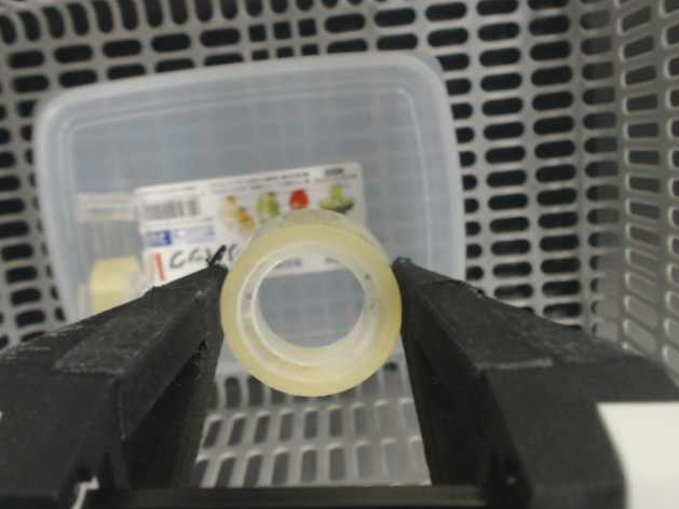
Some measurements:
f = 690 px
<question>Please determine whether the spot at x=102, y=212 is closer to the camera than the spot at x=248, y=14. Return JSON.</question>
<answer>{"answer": true}</answer>
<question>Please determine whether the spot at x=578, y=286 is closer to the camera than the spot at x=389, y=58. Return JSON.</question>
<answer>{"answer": false}</answer>
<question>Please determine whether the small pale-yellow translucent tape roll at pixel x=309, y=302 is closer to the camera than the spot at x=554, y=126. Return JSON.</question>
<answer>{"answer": true}</answer>
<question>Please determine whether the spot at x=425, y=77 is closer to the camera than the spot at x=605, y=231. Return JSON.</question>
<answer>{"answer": true}</answer>
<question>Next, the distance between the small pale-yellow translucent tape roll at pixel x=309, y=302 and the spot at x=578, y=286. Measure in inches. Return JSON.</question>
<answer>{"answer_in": 7.0}</answer>
